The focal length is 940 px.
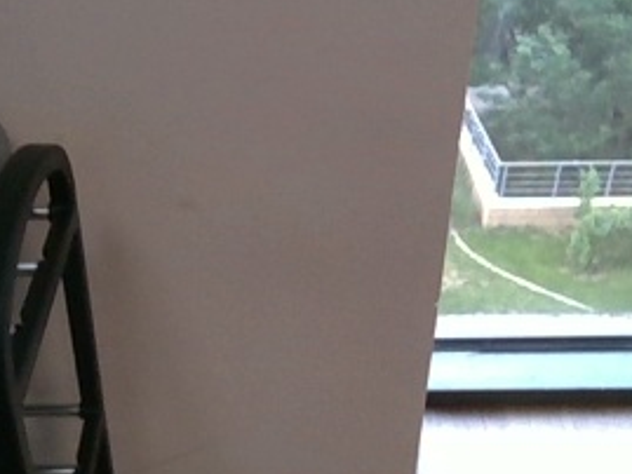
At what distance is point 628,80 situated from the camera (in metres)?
1.02

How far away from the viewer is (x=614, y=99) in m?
1.04

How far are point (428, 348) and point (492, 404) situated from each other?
55.6 cm

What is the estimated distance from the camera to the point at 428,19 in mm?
568

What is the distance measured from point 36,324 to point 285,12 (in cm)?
25.1

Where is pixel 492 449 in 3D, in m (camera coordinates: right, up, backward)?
(0.213, -0.260, -1.148)

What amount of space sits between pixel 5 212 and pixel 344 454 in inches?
17.20

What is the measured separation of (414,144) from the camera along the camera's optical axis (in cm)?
60.8

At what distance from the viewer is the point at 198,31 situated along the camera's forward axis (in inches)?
21.94

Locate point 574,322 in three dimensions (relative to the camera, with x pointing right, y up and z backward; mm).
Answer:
(321, -108, -1192)

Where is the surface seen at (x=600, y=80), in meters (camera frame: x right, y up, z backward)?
(0.299, 0.165, -1.021)

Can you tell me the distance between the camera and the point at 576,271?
115.7cm

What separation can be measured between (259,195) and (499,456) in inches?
25.63

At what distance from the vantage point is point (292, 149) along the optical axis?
59.9 centimetres

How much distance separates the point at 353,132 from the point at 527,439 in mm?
688

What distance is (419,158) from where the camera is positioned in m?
0.61

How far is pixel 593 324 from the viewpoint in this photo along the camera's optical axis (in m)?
1.19

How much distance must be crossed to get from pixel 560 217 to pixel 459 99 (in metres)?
0.56
